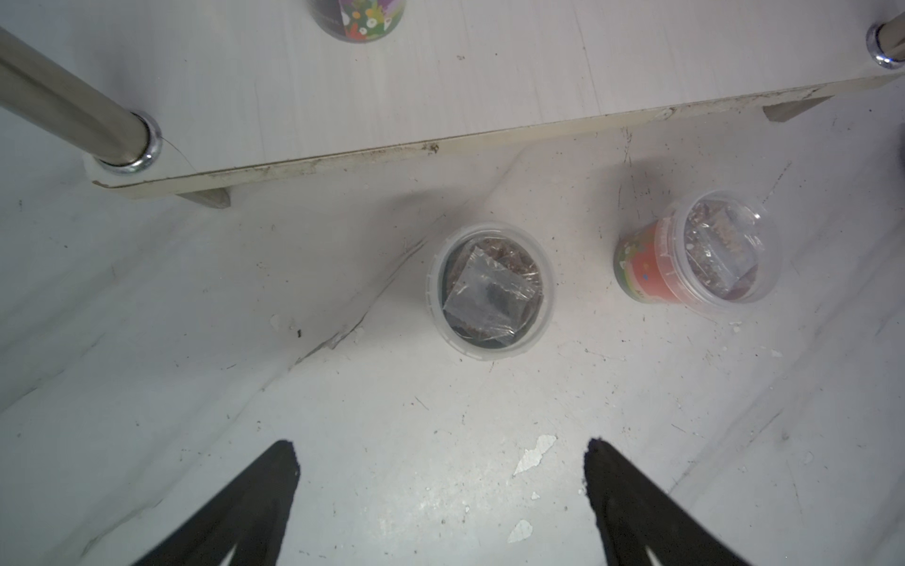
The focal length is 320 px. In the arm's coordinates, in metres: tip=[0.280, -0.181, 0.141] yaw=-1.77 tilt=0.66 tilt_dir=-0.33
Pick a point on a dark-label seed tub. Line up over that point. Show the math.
Dark-label seed tub: pixel (491, 291)
Where the gripper would land: (426, 392)
Gap right in the image ≈ 0.031 m
Gap up in the image ≈ 0.056 m
Image right, in the arm's axes = (cos(yaw), sin(yaw)) = (cos(-1.77), sin(-1.77)) = (-0.198, -0.980)
Image up, in the arm's axes = (-sin(yaw), cos(yaw)) = (0.980, -0.198)
Move = gap right × image right + gap up × image up = 0.031 × (-0.198, -0.980) + 0.056 × (0.980, -0.198) = (0.049, -0.041) m
Target = tip + move = (0.280, -0.181) + (0.049, -0.041) = (0.329, -0.222) m
Distance to move = √(0.049² + (-0.041)²) = 0.064 m
Already lined up (within 0.02 m)? 0.064 ≥ 0.02, so no
